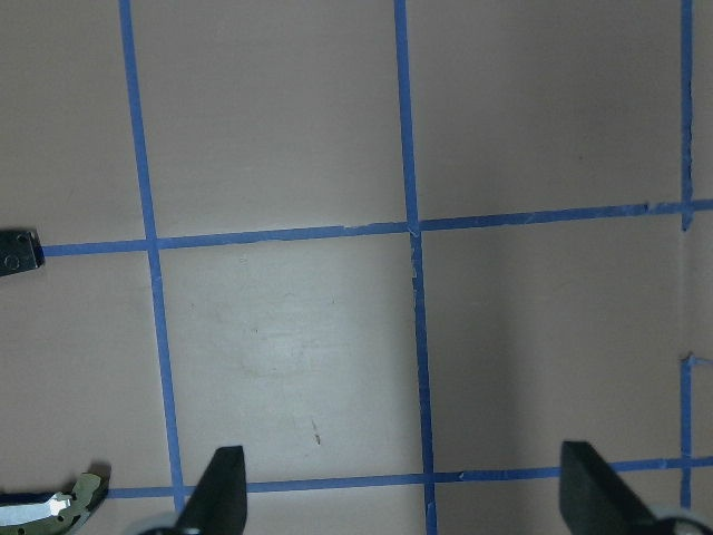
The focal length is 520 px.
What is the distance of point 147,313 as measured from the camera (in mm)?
479

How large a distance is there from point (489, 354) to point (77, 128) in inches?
16.76

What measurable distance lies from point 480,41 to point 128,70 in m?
0.309

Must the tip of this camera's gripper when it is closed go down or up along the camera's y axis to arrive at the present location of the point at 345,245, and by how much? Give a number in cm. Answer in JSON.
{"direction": "up", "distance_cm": 7.9}

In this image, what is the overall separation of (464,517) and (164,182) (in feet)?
1.381

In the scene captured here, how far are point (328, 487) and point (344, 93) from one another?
366mm

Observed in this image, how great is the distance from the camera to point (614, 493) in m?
0.116

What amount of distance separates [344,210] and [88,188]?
0.765 ft

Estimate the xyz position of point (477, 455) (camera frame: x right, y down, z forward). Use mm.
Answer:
(111, 175, 488)

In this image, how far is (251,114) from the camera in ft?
1.501

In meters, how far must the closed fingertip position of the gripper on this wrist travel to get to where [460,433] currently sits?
0.349

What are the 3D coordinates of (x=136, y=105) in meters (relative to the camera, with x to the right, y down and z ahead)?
(-0.198, -0.146, 0.459)

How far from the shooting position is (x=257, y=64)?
0.452 metres

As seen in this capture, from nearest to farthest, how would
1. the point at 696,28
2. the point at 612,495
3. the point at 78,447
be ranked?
the point at 612,495 < the point at 696,28 < the point at 78,447

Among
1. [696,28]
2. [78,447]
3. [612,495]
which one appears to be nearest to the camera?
[612,495]

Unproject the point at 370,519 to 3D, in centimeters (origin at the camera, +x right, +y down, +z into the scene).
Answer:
(1.1, 24.1, 49.7)

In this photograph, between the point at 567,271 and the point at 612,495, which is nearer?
the point at 612,495

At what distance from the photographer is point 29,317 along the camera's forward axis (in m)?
0.483

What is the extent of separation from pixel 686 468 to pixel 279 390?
39.0 centimetres

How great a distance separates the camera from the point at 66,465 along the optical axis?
49.8 centimetres

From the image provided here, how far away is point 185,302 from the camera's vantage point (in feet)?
1.567

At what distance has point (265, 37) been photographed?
45.0cm

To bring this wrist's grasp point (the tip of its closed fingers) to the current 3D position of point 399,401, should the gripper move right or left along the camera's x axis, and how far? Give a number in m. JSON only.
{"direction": "right", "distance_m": 0.025}

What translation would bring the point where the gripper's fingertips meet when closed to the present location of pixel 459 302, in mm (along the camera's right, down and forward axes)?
(79, -27, 312)

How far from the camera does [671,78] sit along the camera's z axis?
0.446 m

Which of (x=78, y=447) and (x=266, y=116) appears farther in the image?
(x=78, y=447)
